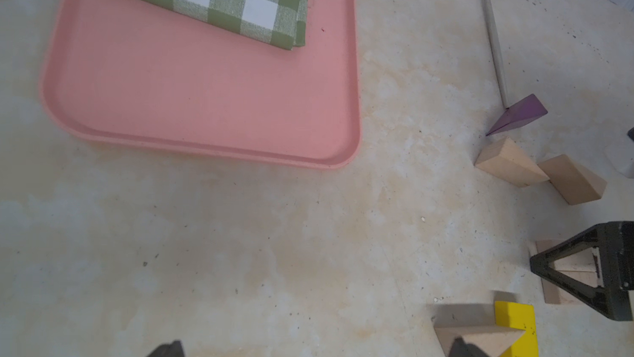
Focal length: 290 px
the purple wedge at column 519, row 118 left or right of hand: Right.
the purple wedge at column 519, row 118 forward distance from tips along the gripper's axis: 23.0 cm.
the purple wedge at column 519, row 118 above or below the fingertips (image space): Above.
